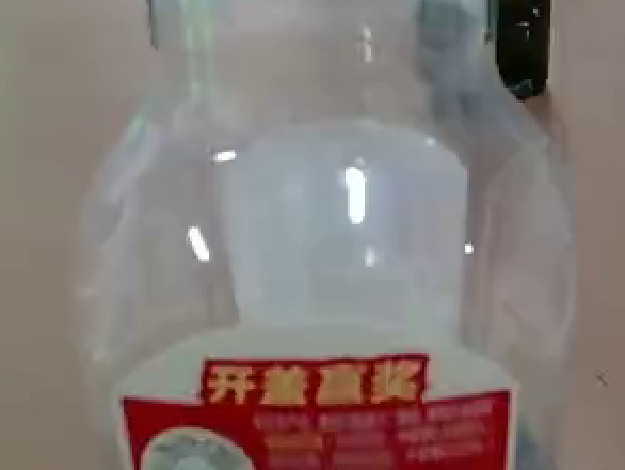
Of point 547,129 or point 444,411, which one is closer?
point 444,411

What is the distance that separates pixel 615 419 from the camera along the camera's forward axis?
274 mm

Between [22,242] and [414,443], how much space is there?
0.348 m

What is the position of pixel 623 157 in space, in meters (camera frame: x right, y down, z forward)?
(0.180, -0.044, 0.461)

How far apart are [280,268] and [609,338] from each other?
0.794 feet

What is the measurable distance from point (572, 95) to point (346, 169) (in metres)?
0.497

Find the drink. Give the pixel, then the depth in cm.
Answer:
(331, 110), 10.7 cm

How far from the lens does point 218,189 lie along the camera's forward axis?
0.108 metres

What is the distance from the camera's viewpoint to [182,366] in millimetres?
106

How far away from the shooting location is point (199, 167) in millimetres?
109

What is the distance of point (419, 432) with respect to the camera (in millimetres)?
105

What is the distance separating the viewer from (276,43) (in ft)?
0.347

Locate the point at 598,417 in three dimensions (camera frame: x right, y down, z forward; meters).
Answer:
(0.096, 0.061, 0.276)

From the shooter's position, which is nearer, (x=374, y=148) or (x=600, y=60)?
(x=374, y=148)

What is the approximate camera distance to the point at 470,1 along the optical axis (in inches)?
4.25

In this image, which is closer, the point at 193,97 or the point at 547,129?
the point at 193,97

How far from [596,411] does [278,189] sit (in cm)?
21.1

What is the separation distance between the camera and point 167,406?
10.6 centimetres
